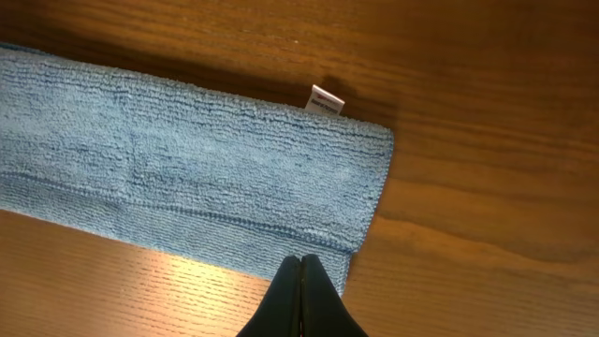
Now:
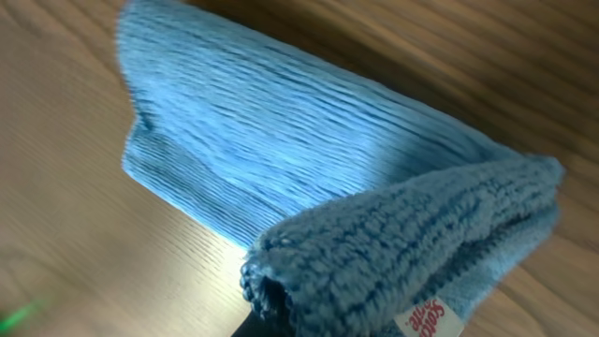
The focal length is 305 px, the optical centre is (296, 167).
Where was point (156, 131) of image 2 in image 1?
out of view
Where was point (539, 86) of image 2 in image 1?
[232, 59]
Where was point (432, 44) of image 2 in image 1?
[165, 53]
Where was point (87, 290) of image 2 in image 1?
out of view
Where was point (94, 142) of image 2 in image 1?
out of view
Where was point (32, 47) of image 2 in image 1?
out of view
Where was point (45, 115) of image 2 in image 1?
out of view
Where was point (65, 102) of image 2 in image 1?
out of view
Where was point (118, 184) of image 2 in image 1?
out of view
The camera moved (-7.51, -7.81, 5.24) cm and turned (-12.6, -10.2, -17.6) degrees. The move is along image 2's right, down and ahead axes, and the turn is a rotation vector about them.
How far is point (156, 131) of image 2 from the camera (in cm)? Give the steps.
In image 1: out of view, so can't triangulate
Depth by eye ≈ 18.3 cm
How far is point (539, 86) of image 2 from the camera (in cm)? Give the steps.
In image 1: (232, 59)
Lens distortion: small
Corrected for the turn = (232, 59) rotated by (12.6, 10.2, 17.6) degrees = (332, -29)
Disparity in x = 332 - 539 = -207 px
Pixels from centre = 332 - 296 = 36 px
Depth = (focal length * move right - pixels from centre * move ahead) / disparity = (305 * (-7.51) - 36 * 5.24) / (-207) = (-2290.55 - 188.64) / (-207) = -2479.19 / (-207) = 12.0 cm
